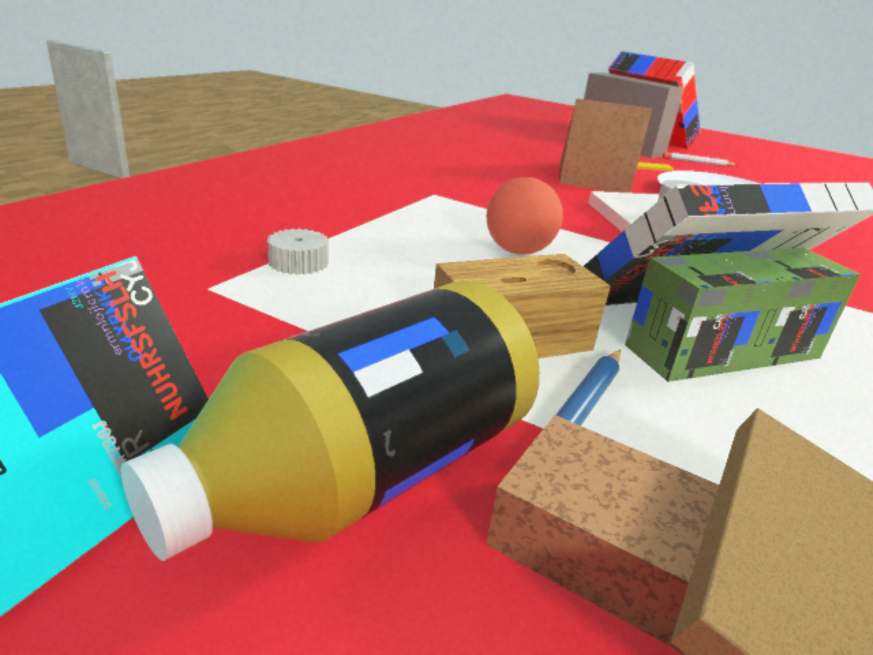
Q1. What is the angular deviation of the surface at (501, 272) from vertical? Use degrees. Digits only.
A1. 88

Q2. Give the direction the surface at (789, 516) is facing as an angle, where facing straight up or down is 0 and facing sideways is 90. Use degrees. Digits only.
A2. 16

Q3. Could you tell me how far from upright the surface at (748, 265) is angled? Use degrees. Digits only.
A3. 90

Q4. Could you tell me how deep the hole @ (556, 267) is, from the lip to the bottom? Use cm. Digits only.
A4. 0.3

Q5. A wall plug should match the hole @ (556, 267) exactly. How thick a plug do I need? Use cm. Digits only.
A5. 2.2

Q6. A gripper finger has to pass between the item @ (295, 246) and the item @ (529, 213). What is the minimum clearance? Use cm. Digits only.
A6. 11.8

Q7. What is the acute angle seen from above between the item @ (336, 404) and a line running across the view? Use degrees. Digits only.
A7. 45

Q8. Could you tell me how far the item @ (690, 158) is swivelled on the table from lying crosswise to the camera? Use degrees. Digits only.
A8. 11

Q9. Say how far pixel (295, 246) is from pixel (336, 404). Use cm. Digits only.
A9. 23.2

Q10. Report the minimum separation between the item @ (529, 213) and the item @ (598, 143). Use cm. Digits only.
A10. 19.3

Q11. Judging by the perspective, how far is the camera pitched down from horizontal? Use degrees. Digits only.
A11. 29

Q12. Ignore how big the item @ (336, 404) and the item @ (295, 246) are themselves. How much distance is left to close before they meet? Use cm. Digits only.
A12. 13.7

